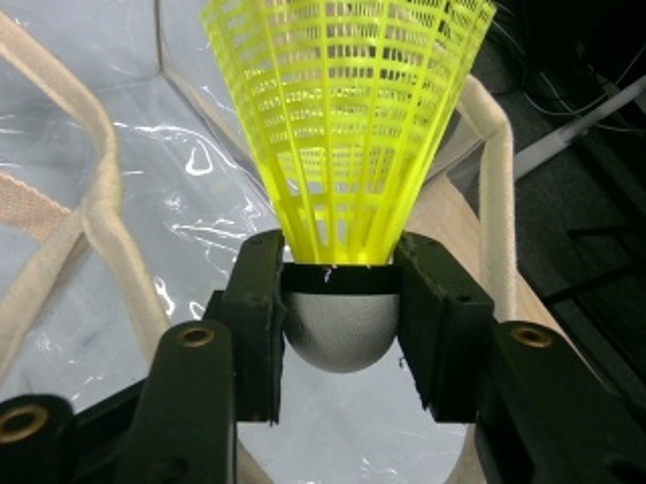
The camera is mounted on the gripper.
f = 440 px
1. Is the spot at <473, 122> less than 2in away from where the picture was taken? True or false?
False.
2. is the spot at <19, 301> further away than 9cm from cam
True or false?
True.
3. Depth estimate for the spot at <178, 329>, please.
That's 7.0cm.
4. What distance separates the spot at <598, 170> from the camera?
152.2cm, roughly.
